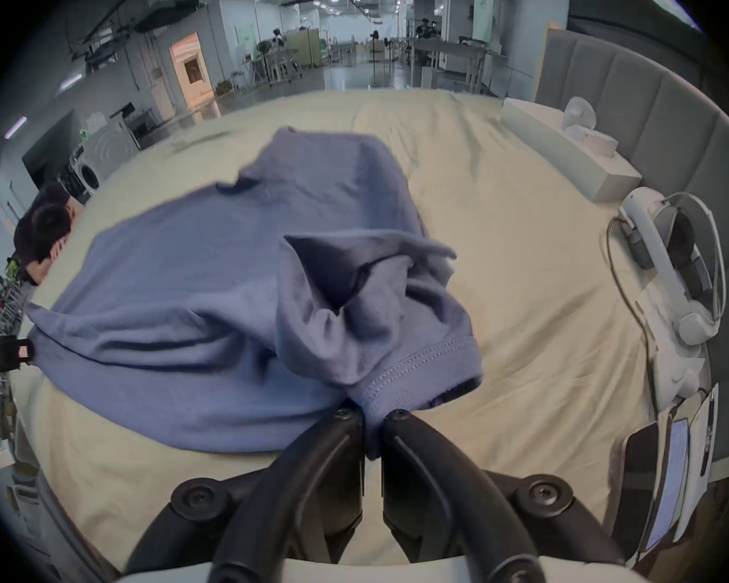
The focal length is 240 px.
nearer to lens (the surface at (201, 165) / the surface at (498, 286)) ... The surface at (498, 286)
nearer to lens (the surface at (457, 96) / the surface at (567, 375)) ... The surface at (567, 375)
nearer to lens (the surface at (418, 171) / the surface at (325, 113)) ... The surface at (418, 171)
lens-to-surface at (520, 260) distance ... 194 mm
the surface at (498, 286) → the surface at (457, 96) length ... 726 mm
